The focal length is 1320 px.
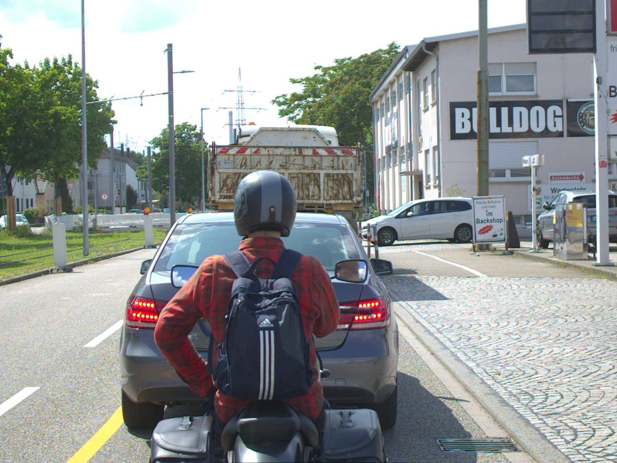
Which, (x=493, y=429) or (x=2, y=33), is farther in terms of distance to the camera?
(x=2, y=33)

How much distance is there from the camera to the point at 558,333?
1485 cm

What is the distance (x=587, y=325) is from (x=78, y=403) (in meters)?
7.11

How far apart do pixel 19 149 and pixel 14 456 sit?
234ft

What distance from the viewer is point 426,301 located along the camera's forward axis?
1991cm

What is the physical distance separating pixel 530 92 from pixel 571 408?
40930 mm

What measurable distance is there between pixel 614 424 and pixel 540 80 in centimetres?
4180

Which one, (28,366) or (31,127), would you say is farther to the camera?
(31,127)

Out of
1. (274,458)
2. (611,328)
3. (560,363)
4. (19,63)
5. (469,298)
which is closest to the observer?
(274,458)

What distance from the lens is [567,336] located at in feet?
47.4

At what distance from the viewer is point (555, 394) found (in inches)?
403

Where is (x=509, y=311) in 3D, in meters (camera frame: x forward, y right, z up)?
(17.76, 2.70, -1.06)

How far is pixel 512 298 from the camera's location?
1978cm

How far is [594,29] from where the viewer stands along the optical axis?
25486 millimetres

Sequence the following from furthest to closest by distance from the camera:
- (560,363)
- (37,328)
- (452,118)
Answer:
(452,118), (37,328), (560,363)

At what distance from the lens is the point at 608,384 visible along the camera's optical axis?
35.1 feet

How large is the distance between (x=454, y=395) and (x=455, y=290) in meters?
11.5

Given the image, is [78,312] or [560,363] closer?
[560,363]

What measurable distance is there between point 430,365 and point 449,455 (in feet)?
14.7

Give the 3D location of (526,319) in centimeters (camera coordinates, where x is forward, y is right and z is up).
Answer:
(1651, 273, -110)

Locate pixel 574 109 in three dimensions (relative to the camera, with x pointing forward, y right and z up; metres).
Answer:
(49.55, 9.99, 4.55)

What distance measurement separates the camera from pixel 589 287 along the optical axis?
71.0ft

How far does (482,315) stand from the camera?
1739cm
